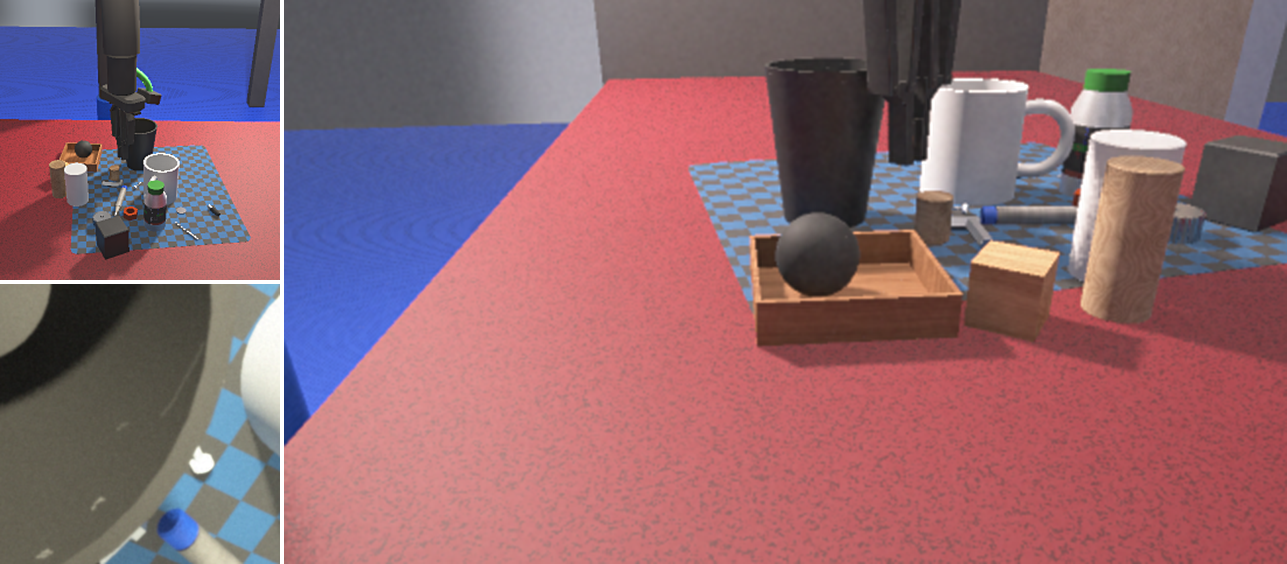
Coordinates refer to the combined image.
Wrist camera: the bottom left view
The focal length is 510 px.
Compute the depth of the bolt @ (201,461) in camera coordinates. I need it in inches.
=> Roughly 7.2 inches from the viewpoint.
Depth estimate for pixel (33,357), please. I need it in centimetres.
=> Pixel (33,357) sits about 13.8 centimetres away.
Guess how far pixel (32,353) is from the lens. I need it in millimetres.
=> The camera is 141 millimetres from pixel (32,353).
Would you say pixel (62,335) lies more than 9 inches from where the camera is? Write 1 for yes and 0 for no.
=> 0
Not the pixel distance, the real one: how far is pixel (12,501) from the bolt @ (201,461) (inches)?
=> Roughly 4.1 inches in a straight line.
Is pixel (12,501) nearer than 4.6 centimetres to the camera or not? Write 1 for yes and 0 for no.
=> 0
